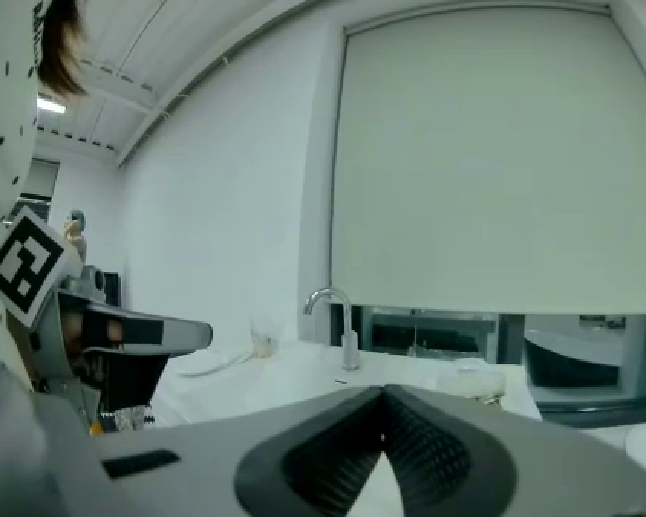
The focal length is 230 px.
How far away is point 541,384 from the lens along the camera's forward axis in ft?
2.774

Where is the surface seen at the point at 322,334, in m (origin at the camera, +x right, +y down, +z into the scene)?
(-0.011, 0.335, 1.009)

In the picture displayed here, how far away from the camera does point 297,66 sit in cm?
104.3

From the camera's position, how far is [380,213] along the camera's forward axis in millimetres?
900

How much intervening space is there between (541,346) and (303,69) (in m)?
2.039

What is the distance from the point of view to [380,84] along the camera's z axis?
0.953m

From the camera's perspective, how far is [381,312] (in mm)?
1465

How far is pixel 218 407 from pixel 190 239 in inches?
46.55

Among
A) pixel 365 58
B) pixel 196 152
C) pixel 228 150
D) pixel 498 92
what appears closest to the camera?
pixel 498 92

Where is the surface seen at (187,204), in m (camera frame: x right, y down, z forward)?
(-0.913, -0.357, 1.510)

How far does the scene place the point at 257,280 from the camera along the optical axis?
1020 mm

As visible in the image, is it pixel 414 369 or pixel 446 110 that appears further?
pixel 446 110

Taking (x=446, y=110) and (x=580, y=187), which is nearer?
(x=580, y=187)

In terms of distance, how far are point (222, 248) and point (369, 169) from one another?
0.816 m

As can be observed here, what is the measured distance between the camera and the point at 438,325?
4.041 ft

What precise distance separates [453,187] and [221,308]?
1.203 m

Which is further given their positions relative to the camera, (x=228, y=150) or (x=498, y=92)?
(x=228, y=150)

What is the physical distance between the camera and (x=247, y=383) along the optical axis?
642mm

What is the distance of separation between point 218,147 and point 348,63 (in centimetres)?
88.9

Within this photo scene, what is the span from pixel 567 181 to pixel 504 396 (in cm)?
75.3

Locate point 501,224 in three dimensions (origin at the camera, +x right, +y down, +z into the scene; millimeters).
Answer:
(598, -127, 630)

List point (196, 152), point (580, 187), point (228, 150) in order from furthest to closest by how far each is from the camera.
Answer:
point (196, 152) > point (228, 150) > point (580, 187)

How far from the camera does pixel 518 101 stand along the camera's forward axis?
1.948 ft
